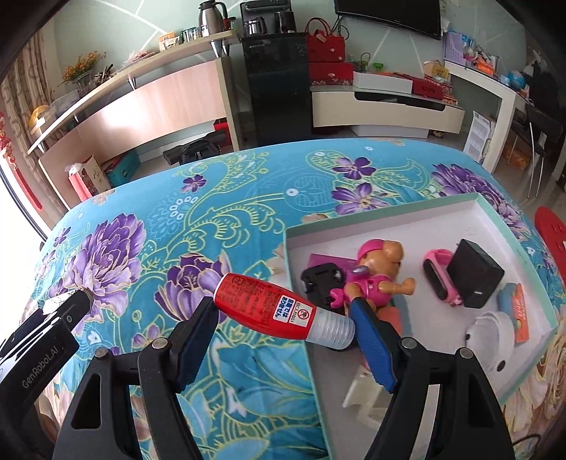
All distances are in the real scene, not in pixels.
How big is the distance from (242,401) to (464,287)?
205 mm

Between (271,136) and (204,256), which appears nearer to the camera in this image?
(204,256)

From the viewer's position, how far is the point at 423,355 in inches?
2.39

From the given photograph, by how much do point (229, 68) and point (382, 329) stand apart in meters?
1.229

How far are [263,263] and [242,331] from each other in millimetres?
72

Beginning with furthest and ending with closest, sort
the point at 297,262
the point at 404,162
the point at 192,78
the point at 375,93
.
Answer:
the point at 375,93, the point at 192,78, the point at 404,162, the point at 297,262

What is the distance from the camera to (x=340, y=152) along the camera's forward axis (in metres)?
0.326

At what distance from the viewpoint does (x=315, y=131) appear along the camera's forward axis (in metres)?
1.240

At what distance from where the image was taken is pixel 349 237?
222 mm

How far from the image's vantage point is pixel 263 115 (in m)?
1.049

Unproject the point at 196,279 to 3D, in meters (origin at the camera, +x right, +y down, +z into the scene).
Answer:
(-0.091, 0.038, 0.216)

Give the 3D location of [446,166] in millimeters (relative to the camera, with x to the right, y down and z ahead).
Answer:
(296, -138, 290)

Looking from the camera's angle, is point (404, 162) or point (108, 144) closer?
point (404, 162)

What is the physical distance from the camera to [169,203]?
0.293 m

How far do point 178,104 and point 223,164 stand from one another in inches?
44.83

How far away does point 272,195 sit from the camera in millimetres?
278

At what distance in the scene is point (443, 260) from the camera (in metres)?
0.175

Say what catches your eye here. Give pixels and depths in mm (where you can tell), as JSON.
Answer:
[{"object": "black toy car", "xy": [322, 283], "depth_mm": 167}, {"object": "orange-and-blue packet", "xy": [516, 311]}, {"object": "black cube-shaped charger", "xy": [474, 279]}, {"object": "red bottle", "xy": [268, 308], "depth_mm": 101}, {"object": "ribbed clear cap", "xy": [332, 331]}]
